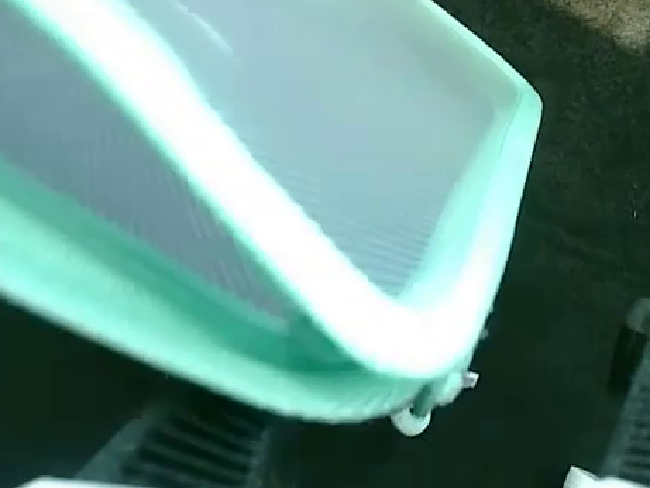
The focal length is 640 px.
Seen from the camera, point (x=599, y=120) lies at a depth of 11.1 in.
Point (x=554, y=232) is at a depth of 10.9 in.
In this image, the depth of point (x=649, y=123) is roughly 11.1 in.
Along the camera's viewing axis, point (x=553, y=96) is 11.2 in out.
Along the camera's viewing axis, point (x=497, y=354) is 10.7 in out.
